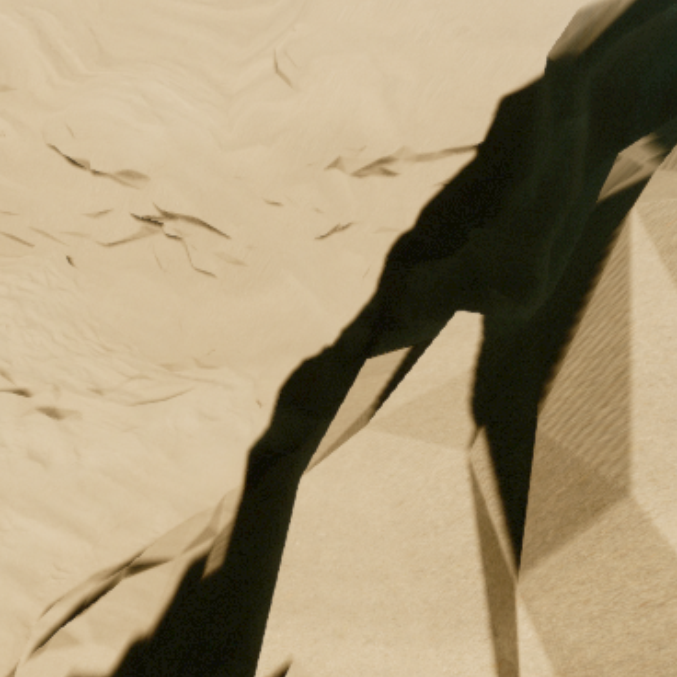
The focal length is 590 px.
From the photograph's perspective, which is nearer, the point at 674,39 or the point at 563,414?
the point at 563,414

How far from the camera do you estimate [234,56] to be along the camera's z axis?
41.5 ft

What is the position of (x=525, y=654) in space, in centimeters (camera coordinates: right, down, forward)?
(59, 97, 200)

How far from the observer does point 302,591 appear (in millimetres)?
2731

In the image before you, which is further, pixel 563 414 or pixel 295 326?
pixel 295 326

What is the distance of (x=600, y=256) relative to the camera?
2425mm

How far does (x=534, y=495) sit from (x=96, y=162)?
460 inches

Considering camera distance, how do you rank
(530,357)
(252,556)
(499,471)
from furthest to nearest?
(252,556), (530,357), (499,471)

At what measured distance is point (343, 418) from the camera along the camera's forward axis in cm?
349

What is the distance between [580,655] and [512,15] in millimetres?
11042

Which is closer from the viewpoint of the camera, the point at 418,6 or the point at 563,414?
the point at 563,414

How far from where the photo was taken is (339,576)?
8.88 ft

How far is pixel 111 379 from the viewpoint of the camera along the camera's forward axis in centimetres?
1222

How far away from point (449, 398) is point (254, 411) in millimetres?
9736

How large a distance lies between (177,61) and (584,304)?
12806mm

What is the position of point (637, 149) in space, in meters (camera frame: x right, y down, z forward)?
(1.61, -1.02, 3.06)

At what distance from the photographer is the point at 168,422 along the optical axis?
11401mm

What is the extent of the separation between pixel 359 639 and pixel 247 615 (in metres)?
5.71

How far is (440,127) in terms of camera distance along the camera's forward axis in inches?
429

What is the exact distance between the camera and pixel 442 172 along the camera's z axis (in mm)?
11689

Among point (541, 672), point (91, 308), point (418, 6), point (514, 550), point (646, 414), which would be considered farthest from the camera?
point (91, 308)

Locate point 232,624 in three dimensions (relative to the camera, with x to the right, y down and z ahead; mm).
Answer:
(-1276, 3374, 7598)

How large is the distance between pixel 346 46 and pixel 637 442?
1078cm
